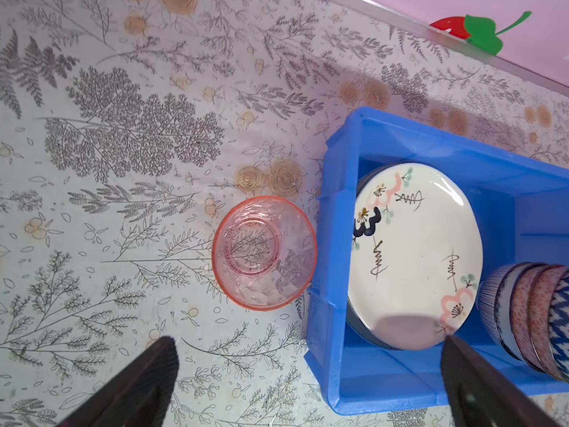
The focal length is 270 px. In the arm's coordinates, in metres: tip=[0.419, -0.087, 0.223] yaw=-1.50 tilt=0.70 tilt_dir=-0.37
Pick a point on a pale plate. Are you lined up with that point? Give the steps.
Pale plate: at (416, 258)
Spot straight below the gripper: (242, 278)
Offset right in the picture ~ 0.206 m
Offset up in the picture ~ 0.014 m
Picture right, in the arm's axes = (cos(yaw), sin(yaw)) = (cos(-1.50), sin(-1.50)) = (0.071, -0.997)
Picture up, in the arm's axes = (-sin(yaw), cos(yaw)) = (0.997, 0.071)
Move = offset right * picture right + offset up * picture up = 0.206 * (0.071, -0.997) + 0.014 * (0.997, 0.071) = (0.029, -0.204) m
Target = tip + move = (0.419, -0.087) + (0.029, -0.204) = (0.448, -0.291) m
Distance to move = sqrt(0.029**2 + (-0.204)**2) = 0.206 m
Lined up (within 0.02 m)? 0.206 >= 0.02, so no
